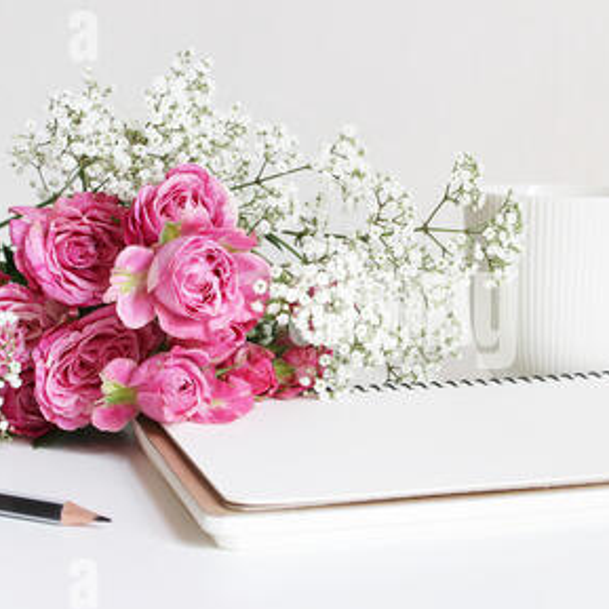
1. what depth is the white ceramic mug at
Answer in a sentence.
Relative to the camera, the white ceramic mug sits at a depth of 73.3 cm.
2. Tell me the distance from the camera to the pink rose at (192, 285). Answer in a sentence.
From the viewpoint of this photo, the pink rose at (192, 285) is 62.3 cm away.
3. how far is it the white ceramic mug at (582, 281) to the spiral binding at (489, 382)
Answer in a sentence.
The direct distance between the white ceramic mug at (582, 281) and the spiral binding at (489, 382) works out to 6.6 cm.
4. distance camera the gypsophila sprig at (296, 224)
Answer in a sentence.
Relative to the camera, the gypsophila sprig at (296, 224) sits at a depth of 69.6 cm.
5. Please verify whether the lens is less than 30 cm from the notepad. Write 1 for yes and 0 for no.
0
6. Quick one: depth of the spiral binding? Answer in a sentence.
The picture puts the spiral binding at a depth of 69.9 cm.
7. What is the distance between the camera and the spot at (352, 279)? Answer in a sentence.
In camera coordinates, the spot at (352, 279) has a depth of 66.1 cm.
